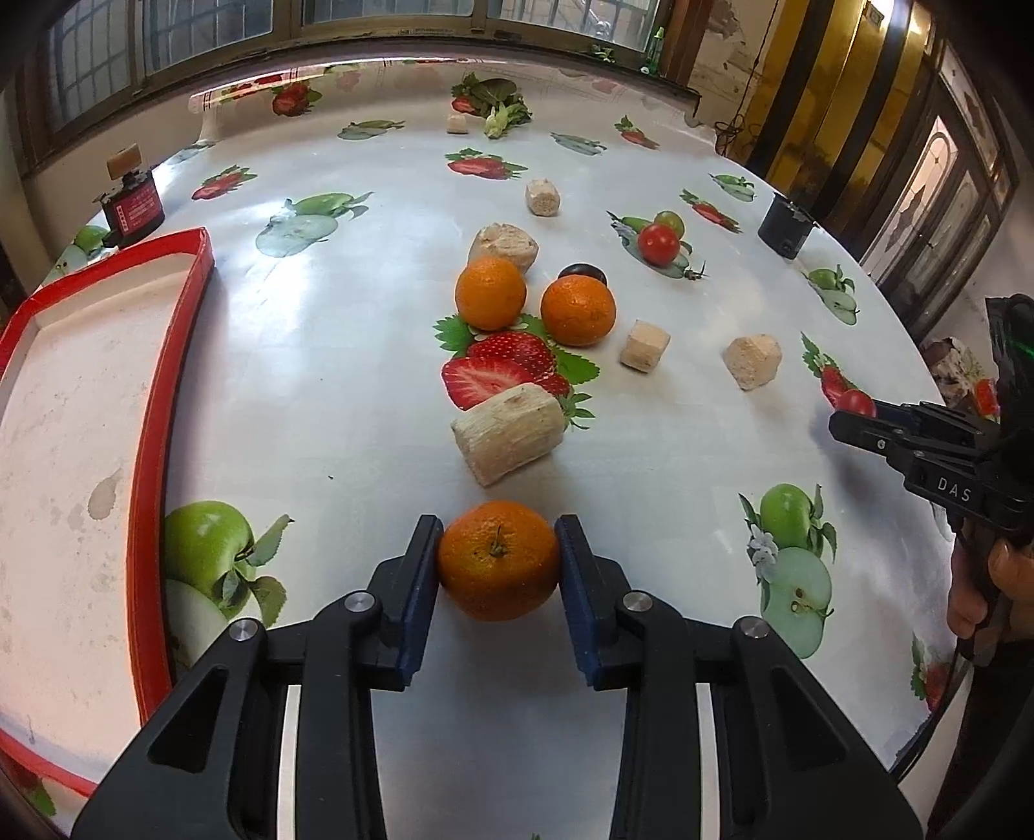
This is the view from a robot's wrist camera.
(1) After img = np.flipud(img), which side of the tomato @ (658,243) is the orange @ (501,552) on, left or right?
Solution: left
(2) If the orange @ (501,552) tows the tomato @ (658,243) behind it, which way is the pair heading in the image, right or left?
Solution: left
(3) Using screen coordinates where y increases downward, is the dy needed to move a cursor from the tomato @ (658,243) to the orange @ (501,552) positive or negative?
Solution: positive
